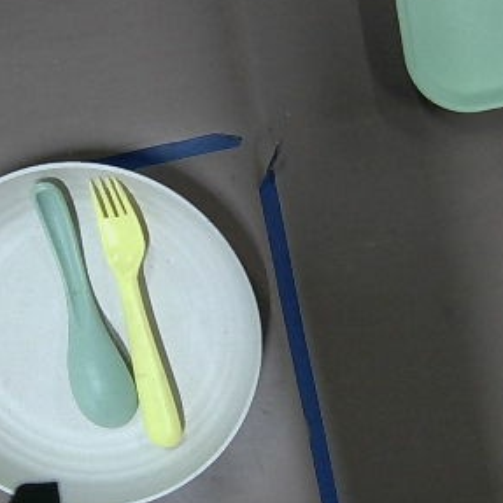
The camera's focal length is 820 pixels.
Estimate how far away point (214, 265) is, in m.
0.463
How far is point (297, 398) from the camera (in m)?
0.484
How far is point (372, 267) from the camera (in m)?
0.467
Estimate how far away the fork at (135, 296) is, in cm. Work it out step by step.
Real size ≈ 15.8 cm
Opposite edges: (109, 178), (170, 446)
Size in pixels = sqrt((170 - 109)^2 + (446 - 178)^2) = 275 px
Depth = focal length * real size / size in pixels = 820 * 15.8 / 275 = 47.1 cm
